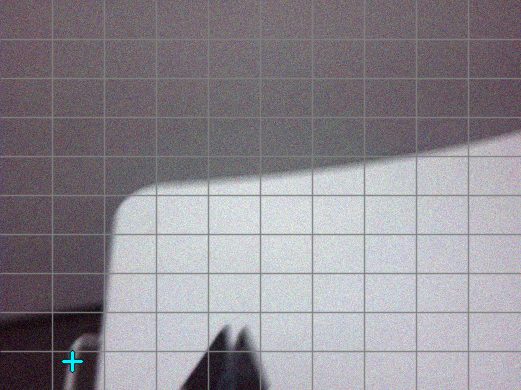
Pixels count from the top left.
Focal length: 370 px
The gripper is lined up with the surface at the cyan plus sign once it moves 0.17 m to the left and 0.21 m down.
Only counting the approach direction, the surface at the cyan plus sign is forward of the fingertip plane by 0.15 m.
